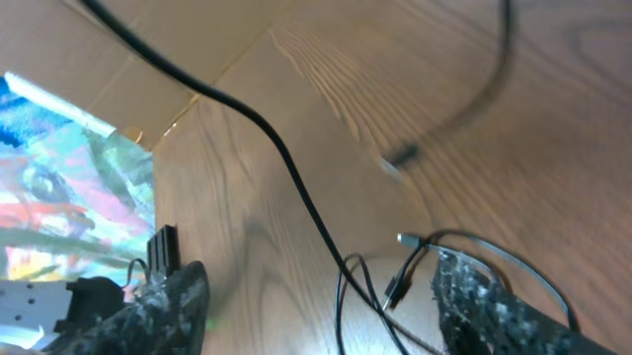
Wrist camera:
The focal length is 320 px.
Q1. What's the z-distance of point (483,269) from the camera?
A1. 291 millimeters

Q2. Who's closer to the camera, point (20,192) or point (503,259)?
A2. Point (503,259)

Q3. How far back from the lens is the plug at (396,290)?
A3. 328 millimeters

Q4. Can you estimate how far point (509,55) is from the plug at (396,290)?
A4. 299 millimeters

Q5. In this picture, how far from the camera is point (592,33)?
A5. 327 millimeters

